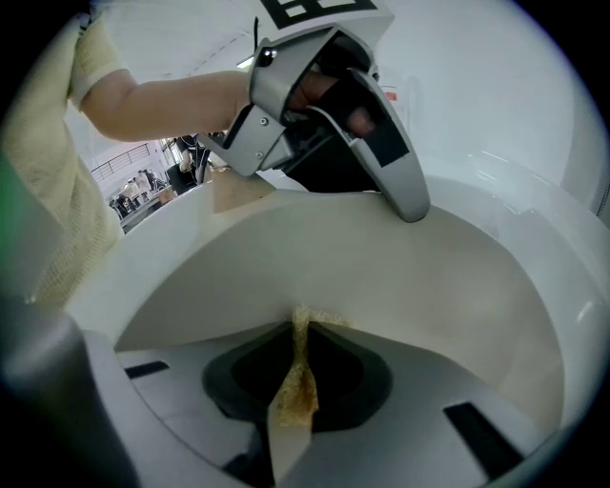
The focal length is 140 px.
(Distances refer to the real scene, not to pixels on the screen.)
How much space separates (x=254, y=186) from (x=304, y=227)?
0.052m

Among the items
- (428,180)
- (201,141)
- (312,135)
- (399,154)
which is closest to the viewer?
(399,154)

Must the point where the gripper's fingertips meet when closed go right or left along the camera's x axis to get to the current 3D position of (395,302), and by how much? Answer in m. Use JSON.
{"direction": "right", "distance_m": 0.090}

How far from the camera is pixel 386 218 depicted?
4.11 inches

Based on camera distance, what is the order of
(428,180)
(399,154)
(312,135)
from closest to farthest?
1. (399,154)
2. (312,135)
3. (428,180)

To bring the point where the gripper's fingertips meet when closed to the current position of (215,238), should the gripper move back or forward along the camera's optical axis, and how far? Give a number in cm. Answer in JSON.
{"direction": "back", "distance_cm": 2.5}

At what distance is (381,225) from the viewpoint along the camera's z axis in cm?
10.6

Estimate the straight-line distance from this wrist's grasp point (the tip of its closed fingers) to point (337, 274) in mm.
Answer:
48

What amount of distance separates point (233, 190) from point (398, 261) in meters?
0.149

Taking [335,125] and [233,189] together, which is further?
[233,189]

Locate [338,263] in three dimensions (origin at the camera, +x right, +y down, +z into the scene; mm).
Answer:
(28, 13, 111)

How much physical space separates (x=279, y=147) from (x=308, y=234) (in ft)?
0.211

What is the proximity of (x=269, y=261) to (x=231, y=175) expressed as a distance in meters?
0.080

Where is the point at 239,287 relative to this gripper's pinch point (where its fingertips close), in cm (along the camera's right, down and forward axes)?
(-3.4, -2.7, -1.8)

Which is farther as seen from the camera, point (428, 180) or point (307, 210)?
point (428, 180)

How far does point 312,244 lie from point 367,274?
2.18 inches

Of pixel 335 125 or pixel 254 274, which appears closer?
pixel 335 125

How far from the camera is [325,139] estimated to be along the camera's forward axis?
10.7cm

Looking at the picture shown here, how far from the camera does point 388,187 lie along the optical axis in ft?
0.264

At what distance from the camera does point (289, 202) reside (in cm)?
9.9

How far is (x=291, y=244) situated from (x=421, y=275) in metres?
0.117

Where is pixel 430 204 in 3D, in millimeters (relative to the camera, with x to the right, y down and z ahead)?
(94, -32, 84)

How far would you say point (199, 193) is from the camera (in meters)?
0.114

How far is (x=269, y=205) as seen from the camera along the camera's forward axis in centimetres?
9.7

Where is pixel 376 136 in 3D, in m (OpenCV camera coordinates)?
(0.040, -0.061, 0.063)

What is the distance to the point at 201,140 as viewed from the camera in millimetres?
87

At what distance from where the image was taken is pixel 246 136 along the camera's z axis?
81 millimetres
